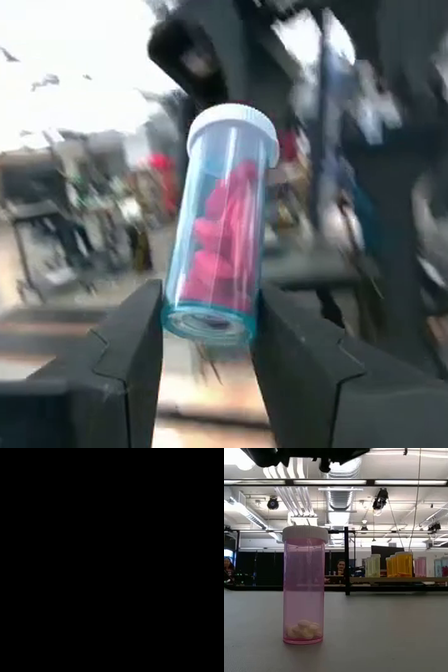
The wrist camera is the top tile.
The distance between the camera and the pink bottle at [222, 243] comes out to 10 cm.
Straight-line distance, the pink bottle at [222, 243] to pixel [376, 205]: 35 cm.
Along the optical axis, pixel [127, 154] is offset behind pixel [376, 205] by 433 cm.
The z-distance from the camera to pixel [98, 416] is 4 cm.
